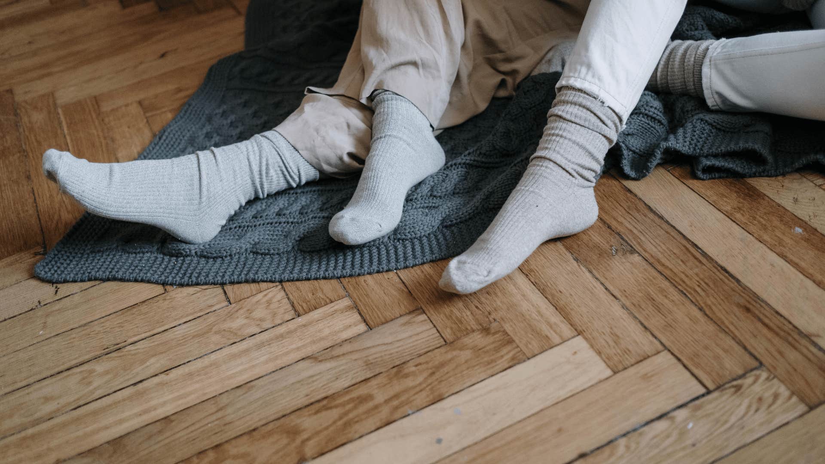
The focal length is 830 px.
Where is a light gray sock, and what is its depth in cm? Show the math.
Location: (181, 185)
Edges: (62, 190), (318, 172)
Size in the image = √((318 − 62)² + (190 − 172)²) = 257 px
True size ≈ 31.4 cm
Distance = focal length × true size ÷ size in the image = 830 × 31.4 ÷ 257 = 101.4 cm
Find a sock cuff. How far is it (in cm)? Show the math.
Location: (680, 68)
Edges: (661, 91), (704, 41)
Size in the image = √((704 − 661)² + (91 − 41)²) = 66 px
True size ≈ 8.8 cm
Distance = focal length × true size ÷ size in the image = 830 × 8.8 ÷ 66 = 110.7 cm
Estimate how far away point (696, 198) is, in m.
1.04
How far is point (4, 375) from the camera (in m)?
0.94
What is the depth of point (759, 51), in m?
1.03
